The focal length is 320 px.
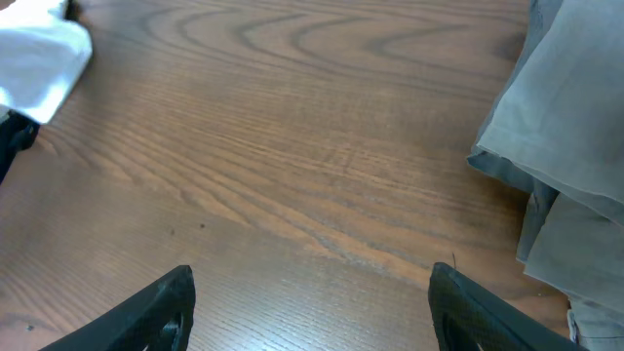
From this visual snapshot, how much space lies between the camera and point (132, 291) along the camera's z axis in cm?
34.3

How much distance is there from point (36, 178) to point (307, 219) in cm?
41.5

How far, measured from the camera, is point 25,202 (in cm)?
43.9

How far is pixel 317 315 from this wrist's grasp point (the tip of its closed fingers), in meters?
0.210

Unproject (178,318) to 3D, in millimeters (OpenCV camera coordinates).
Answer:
(-35, 39, 85)

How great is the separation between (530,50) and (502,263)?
0.575ft

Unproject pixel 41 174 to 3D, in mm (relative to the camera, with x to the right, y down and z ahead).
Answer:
(-386, 0, 452)

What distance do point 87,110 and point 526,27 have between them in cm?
58.5

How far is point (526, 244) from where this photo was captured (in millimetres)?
232

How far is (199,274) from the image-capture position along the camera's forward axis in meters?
0.329

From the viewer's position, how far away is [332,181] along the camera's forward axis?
0.326 metres

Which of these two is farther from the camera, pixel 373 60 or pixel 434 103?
pixel 373 60

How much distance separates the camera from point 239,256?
0.324 metres

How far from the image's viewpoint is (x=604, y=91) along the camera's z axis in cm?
20.9

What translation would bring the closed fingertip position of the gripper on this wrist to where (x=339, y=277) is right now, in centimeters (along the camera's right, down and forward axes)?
(2.8, 6.0, 19.5)

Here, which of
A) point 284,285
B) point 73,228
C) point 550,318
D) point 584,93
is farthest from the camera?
point 73,228

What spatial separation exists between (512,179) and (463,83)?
11.4 cm

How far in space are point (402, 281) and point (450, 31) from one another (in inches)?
10.86

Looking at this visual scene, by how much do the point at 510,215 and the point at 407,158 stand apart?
0.333 feet

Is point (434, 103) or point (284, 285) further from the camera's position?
point (434, 103)

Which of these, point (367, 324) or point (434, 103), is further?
point (434, 103)

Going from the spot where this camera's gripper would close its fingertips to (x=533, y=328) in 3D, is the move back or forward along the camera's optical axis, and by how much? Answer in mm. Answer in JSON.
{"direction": "back", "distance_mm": 36}

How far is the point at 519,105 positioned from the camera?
238 millimetres

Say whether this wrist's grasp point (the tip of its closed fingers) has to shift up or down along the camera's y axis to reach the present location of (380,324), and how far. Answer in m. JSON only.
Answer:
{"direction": "down", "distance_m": 0.093}

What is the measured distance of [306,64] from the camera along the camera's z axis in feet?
1.284

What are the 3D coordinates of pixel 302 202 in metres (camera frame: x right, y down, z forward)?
(-0.007, 0.029, 0.327)

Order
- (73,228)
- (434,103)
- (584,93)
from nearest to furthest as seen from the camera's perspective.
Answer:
(584,93) → (434,103) → (73,228)
